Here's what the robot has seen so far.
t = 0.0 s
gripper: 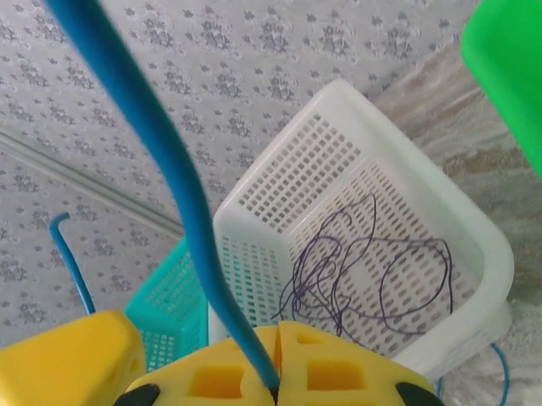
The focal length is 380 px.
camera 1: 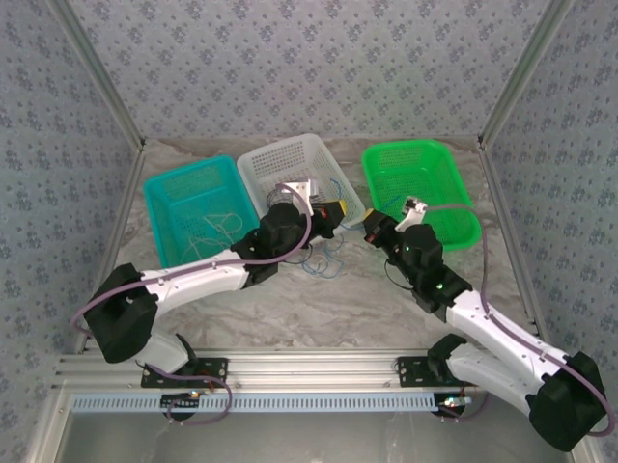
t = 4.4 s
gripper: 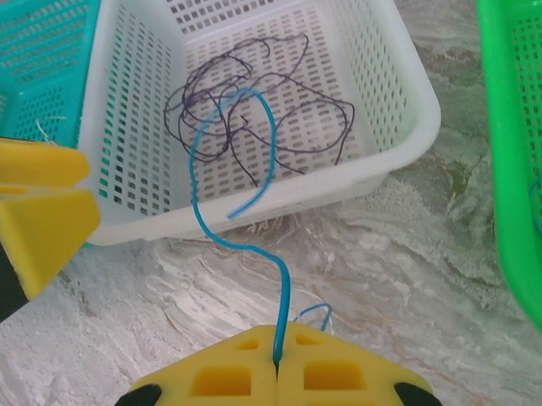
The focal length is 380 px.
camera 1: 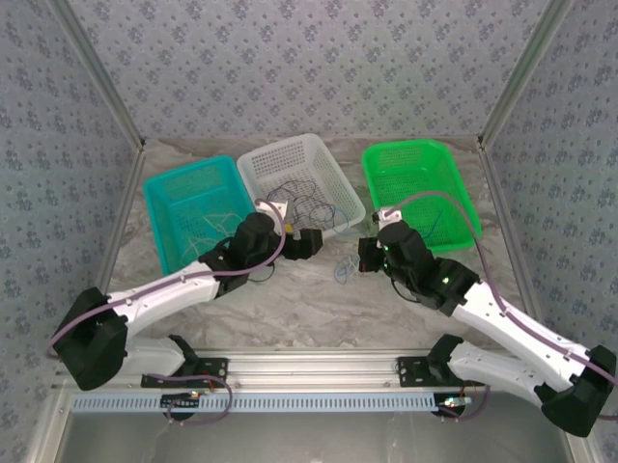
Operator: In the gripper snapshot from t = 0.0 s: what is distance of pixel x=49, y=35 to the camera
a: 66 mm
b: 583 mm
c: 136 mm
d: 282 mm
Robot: b
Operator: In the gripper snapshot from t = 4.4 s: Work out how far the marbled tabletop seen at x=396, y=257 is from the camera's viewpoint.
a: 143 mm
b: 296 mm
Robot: b
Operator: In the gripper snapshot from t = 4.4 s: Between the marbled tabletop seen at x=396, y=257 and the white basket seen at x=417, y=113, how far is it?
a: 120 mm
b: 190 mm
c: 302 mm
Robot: a
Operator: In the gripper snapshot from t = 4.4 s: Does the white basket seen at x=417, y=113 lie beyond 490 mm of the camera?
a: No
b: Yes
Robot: a
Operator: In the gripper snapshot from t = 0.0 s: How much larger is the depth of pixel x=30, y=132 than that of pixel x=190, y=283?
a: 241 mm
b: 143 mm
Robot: b
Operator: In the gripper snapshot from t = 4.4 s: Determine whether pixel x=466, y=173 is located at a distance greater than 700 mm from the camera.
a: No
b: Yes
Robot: a
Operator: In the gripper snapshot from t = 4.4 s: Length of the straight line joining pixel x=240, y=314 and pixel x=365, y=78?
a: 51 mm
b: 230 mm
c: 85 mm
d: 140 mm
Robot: b
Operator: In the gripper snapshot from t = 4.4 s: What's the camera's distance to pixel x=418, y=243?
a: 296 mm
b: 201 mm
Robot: a
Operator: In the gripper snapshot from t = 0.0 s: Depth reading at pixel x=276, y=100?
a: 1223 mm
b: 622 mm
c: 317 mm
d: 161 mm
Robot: b
